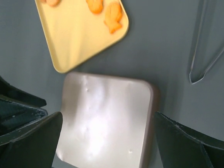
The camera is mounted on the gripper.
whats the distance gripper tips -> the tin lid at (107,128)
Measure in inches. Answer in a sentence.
The tin lid at (107,128) lies roughly 4.8 inches from the fingertips.

